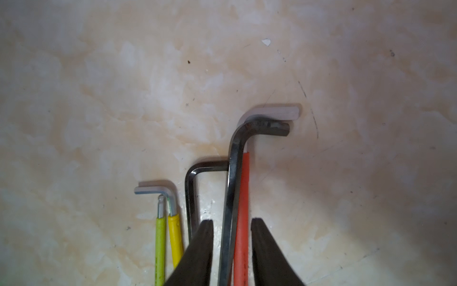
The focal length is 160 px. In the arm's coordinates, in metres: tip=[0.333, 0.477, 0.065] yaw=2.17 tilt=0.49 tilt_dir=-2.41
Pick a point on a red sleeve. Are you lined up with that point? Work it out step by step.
Red sleeve: at (242, 210)
Going straight down, the gripper lands at: (237, 210)
Error right in the picture ≈ 0.004 m
Error up in the picture ≈ -0.001 m
Picture right, in the arm's axes = (cos(yaw), sin(yaw)) = (cos(2.17), sin(2.17)) = (-0.564, 0.826)
Picture up, in the arm's axes = (-sin(yaw), cos(yaw)) = (-0.826, -0.564)
Move = error right × picture right + error up × picture up = 0.004 × (-0.564, 0.826) + (-0.001) × (-0.826, -0.564) = (-0.001, 0.004) m
Goal = tip + move = (0.333, 0.477) + (-0.001, 0.004) = (0.332, 0.481) m
Distance to move = √((-0.001)² + 0.004²) = 0.004 m
Lined up (within 0.02 m)? 0.004 < 0.02, so yes
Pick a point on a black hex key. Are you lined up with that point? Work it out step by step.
Black hex key: at (233, 173)
Going straight down, the gripper lands at: (237, 210)
Error right in the picture ≈ -0.004 m
Error up in the picture ≈ 0.028 m
Picture right, in the arm's axes = (cos(yaw), sin(yaw)) = (cos(2.17), sin(2.17)) = (-0.564, 0.826)
Picture up, in the arm's axes = (-sin(yaw), cos(yaw)) = (-0.826, -0.564)
Move = error right × picture right + error up × picture up = -0.004 × (-0.564, 0.826) + 0.028 × (-0.826, -0.564) = (-0.021, -0.019) m
Goal = tip + move = (0.333, 0.477) + (-0.021, -0.019) = (0.312, 0.458) m
Distance to move = √((-0.021)² + (-0.019)²) = 0.028 m
Lined up (within 0.02 m)? 0.028 ≥ 0.02, so no
